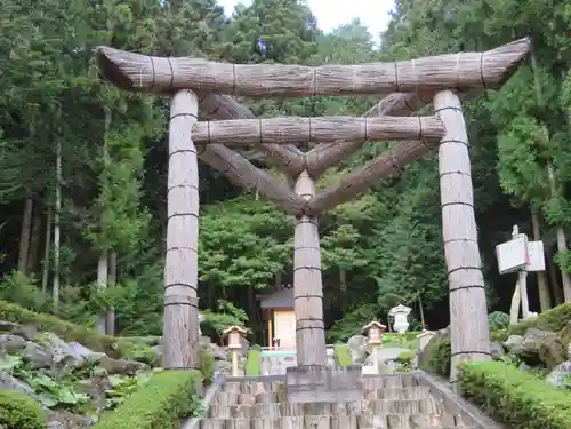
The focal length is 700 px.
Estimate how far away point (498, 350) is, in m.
8.730
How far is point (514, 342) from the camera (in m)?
9.289
